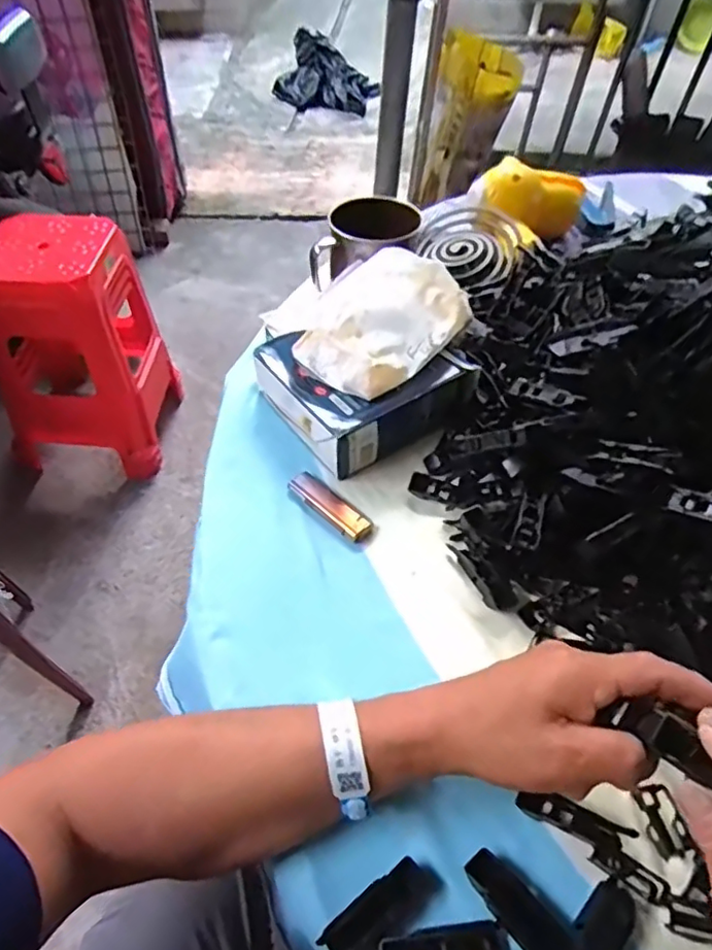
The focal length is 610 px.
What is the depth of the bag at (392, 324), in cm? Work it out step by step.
Edge pixels: (318, 378), (443, 264)
Physical size ~ 14.6 cm
Apparent size = sqrt((443 - 318)**2 + (378 - 264)**2) = 169 px
Distance = focal length * physical size / apparent size = 610 * 14.6 / 169 = 52.7 cm
